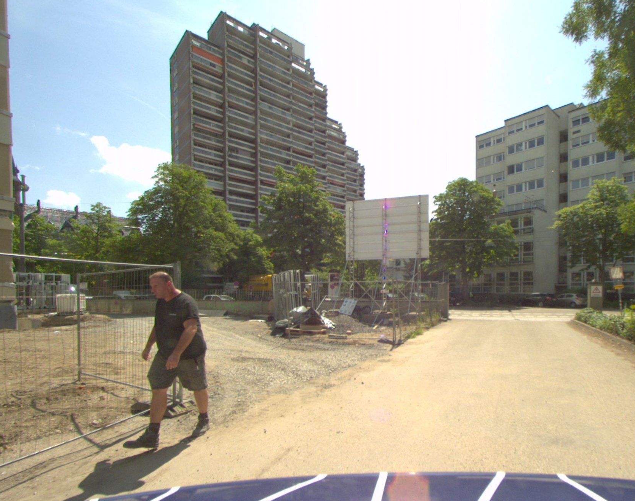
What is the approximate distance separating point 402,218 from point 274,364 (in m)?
13.6

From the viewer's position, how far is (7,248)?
20595 mm

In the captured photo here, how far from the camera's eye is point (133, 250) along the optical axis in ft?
104

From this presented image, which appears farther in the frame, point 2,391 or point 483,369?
point 2,391

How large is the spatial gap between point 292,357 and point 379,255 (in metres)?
11.7

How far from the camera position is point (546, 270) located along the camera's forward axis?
39.9 m

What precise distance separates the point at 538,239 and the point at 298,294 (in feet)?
121

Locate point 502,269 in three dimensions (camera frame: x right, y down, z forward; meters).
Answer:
(24.36, 2.24, 42.01)

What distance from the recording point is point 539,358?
7.35 metres

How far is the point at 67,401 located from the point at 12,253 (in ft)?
60.3

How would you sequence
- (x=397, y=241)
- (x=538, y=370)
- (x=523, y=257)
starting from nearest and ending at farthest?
1. (x=538, y=370)
2. (x=397, y=241)
3. (x=523, y=257)

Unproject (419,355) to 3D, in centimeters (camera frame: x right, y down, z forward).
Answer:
(274, 278, 866)

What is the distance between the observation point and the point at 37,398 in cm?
663

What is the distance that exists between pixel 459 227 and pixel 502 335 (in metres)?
24.3

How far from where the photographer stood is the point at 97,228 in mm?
39711

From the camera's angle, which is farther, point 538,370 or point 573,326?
point 573,326

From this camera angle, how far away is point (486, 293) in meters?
41.9

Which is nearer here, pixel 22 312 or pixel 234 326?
pixel 234 326

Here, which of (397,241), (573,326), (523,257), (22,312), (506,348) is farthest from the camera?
(523,257)

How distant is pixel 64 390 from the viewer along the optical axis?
23.1 feet

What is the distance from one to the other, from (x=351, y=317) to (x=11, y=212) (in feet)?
57.6

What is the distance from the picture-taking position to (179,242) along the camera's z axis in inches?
1309

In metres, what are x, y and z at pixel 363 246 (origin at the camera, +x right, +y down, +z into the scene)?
(2.88, -0.21, 20.50)
